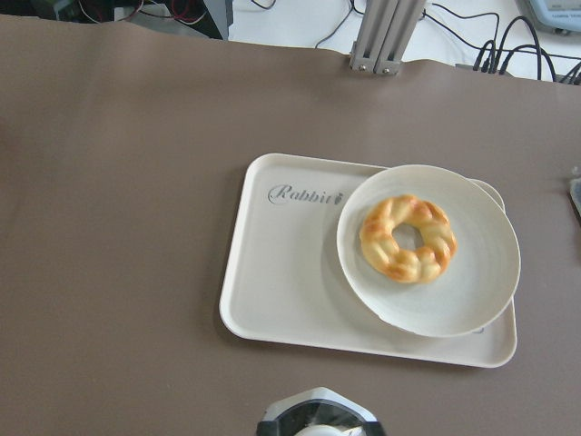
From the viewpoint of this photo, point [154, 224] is 46 cm away.
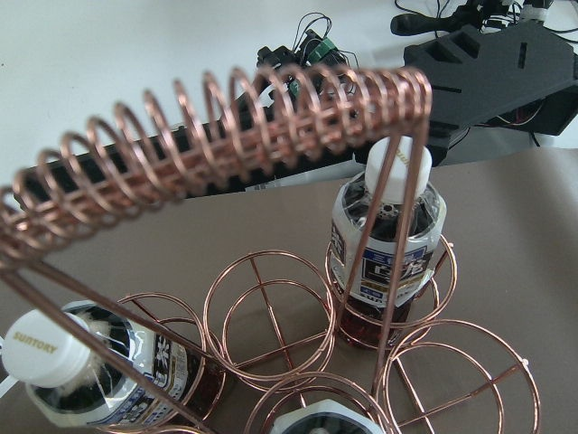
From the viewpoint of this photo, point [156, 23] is 79 cm away.
